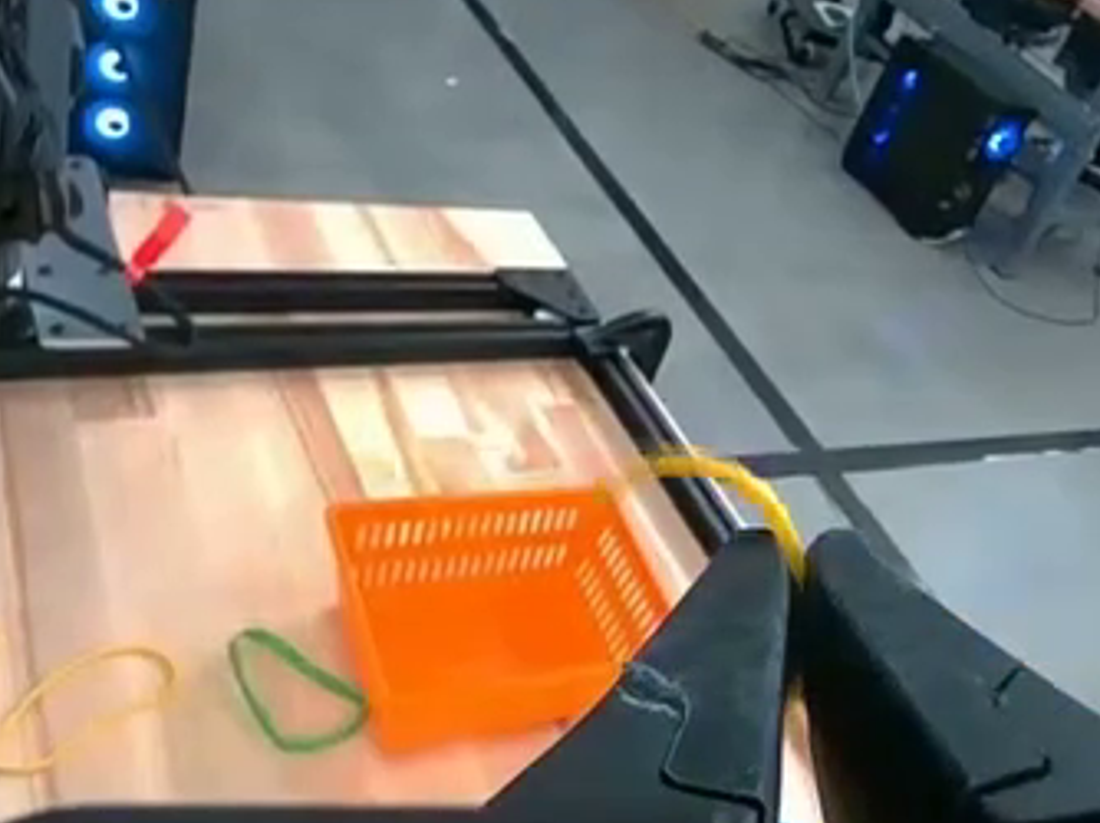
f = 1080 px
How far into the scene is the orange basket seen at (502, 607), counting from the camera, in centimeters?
56.1 cm

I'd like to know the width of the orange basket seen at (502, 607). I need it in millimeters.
153 mm

